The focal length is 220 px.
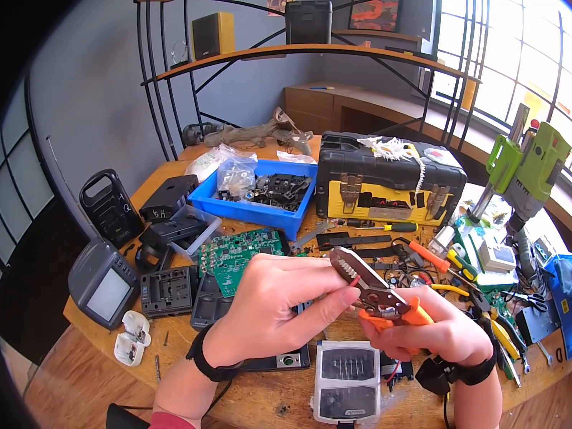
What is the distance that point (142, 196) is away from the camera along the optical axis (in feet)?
2.264

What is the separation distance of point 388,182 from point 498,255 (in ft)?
1.080

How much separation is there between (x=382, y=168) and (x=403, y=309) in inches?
13.56

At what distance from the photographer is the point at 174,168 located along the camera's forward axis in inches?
32.83

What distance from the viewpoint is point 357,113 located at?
1369 millimetres

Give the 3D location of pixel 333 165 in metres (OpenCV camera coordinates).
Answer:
(0.096, -0.102, 0.440)

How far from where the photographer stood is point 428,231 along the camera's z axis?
19.00 inches

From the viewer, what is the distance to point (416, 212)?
1.524ft

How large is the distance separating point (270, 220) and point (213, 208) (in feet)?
0.517

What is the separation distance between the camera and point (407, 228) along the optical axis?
1.567 ft

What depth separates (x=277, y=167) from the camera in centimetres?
61.4

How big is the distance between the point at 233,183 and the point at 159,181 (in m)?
0.424

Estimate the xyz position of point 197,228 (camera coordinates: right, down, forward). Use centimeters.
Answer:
(-21.4, 2.9, 50.1)

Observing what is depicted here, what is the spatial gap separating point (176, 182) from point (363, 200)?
1.768ft

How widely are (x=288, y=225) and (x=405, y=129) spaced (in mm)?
1033

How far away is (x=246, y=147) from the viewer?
1073mm

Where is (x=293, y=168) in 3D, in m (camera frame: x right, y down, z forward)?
(0.019, -0.128, 0.603)

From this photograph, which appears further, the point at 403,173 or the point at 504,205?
the point at 504,205

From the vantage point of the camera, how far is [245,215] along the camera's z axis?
50.2cm

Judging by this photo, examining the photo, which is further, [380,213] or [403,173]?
[380,213]
